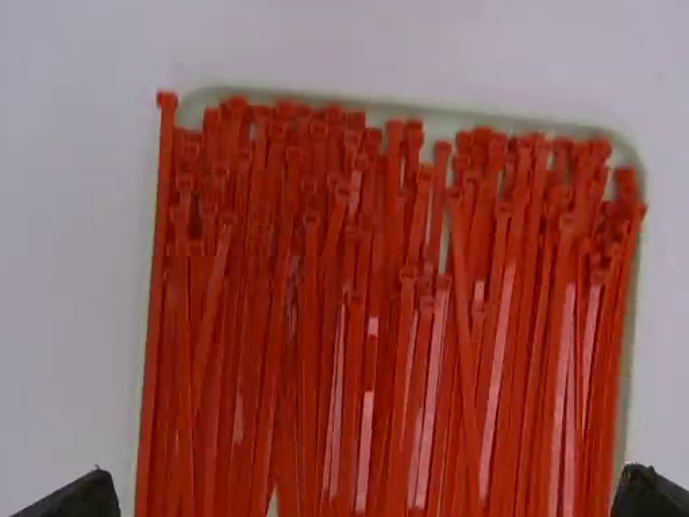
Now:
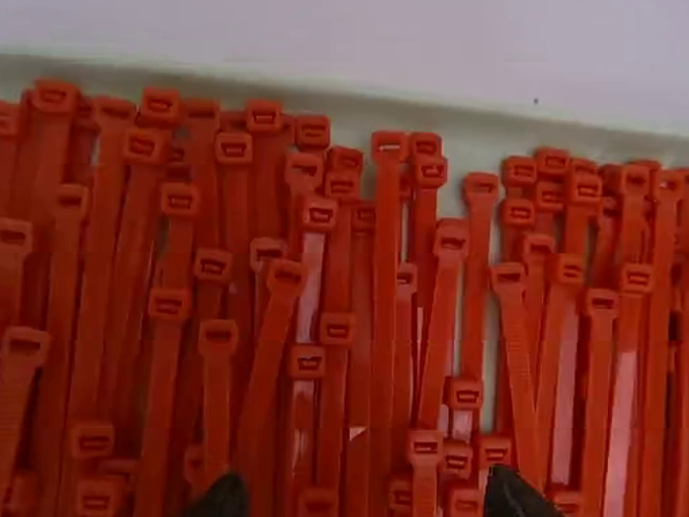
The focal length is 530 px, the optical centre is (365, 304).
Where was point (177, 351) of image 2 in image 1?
[293, 226]
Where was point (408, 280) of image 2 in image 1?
[403, 196]
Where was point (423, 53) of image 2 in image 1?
[416, 75]
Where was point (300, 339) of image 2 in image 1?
[349, 222]
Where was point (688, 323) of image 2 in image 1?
[549, 222]
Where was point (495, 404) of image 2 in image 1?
[445, 260]
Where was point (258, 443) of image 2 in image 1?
[329, 270]
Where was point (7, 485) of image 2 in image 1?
[222, 280]
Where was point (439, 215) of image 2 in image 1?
[420, 163]
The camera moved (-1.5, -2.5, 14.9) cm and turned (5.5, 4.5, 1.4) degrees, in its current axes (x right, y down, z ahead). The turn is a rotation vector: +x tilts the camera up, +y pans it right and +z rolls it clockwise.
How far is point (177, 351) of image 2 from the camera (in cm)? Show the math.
Same point in image 1: (293, 226)
Lens distortion: small
Corrected for the turn = (293, 226) rotated by (-5.5, -4.5, -1.4) degrees = (250, 279)
Parallax in x = 250 - 177 = 73 px
Pixels from centre = 250 - 365 = -115 px
Depth = (focal length * move right - pixels from centre * move ahead) / parallax = (530 * (-1.5) - (-115) * 14.9) / 73 = (-795 - (-1713.5)) / 73 = 918.5 / 73 = 12.6 cm
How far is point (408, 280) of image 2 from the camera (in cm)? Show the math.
Same point in image 1: (403, 196)
Lens distortion: small
Corrected for the turn = (403, 196) rotated by (-5.5, -4.5, -1.4) degrees = (359, 248)
Parallax in x = 359 - 408 = -49 px
Pixels from centre = 359 - 365 = -6 px
Depth = (focal length * move right - pixels from centre * move ahead) / parallax = (530 * (-1.5) - (-6) * 14.9) / (-49) = (-795 - (-89.4)) / (-49) = -705.6 / (-49) = 14.4 cm
